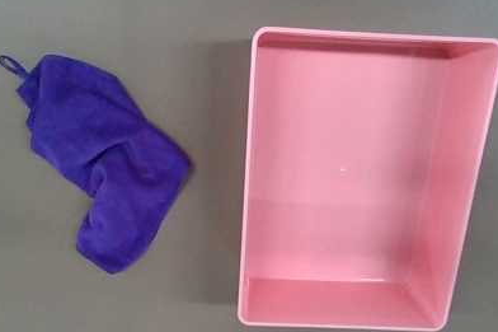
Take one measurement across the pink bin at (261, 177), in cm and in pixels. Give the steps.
True size ≈ 25.6 cm
Edges: (245, 175), (475, 188)
Apparent size = √((475 − 245)² + (188 − 175)²) = 230 px
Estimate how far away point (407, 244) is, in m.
0.64
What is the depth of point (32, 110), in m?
0.57
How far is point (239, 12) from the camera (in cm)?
54.6
